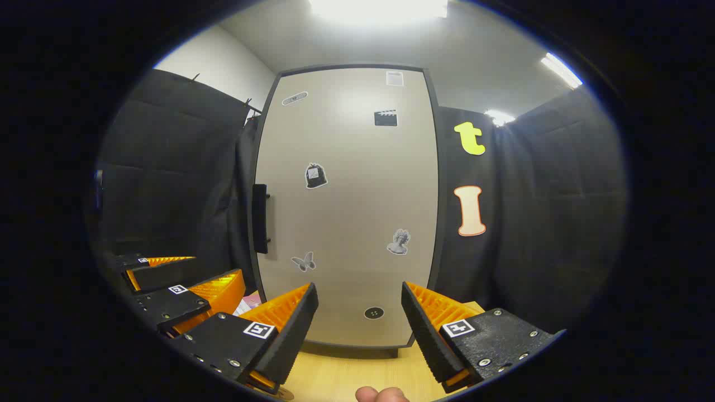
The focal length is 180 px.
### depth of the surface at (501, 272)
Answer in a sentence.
The surface at (501, 272) has a depth from the camera of 0.611 m.

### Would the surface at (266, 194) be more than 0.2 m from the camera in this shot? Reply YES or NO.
YES

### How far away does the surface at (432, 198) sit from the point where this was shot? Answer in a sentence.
In camera coordinates, the surface at (432, 198) has a depth of 0.298 m.

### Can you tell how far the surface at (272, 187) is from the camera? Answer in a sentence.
Measured from the camera, the surface at (272, 187) is 0.327 m away.

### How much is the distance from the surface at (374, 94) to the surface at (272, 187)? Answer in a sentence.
The segment joining the surface at (374, 94) and the surface at (272, 187) has a length of 0.303 m.

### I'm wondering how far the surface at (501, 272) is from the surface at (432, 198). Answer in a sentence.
The 3D distance between the surface at (432, 198) and the surface at (501, 272) comes to 0.763 m.

